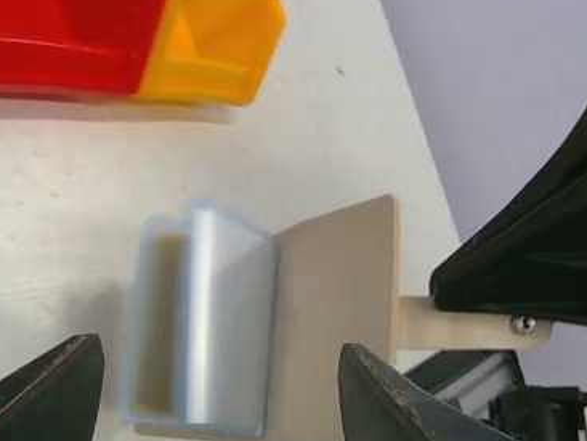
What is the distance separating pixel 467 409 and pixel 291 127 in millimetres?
372

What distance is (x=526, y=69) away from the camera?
812 mm

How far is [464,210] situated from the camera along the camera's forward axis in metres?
0.849

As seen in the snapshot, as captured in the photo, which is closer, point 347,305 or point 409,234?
point 347,305

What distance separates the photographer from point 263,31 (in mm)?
459

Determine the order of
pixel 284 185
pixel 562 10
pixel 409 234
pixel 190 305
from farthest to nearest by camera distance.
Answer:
pixel 562 10
pixel 409 234
pixel 284 185
pixel 190 305

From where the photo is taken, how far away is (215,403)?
246mm

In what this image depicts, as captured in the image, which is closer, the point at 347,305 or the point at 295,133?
the point at 347,305

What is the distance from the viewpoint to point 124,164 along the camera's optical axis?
39.6 cm

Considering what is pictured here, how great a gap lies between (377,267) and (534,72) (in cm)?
64.0

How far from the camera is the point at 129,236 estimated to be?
380 mm

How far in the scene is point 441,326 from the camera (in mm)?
250

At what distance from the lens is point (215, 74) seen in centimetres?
43.3

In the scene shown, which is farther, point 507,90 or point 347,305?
point 507,90

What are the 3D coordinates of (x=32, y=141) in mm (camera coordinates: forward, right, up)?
(346, -145, 44)

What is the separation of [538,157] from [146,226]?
0.572m

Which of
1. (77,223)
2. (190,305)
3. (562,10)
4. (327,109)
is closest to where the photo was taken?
(190,305)

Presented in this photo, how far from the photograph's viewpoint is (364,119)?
70.6cm

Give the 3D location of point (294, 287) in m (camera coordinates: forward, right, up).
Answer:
(0.286, 0.000, -0.031)

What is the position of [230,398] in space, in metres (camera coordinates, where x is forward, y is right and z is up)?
(0.255, -0.026, -0.074)

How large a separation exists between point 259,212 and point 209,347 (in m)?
0.252

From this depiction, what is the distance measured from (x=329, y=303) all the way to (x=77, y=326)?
147 mm

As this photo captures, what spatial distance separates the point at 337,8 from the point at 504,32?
225 mm
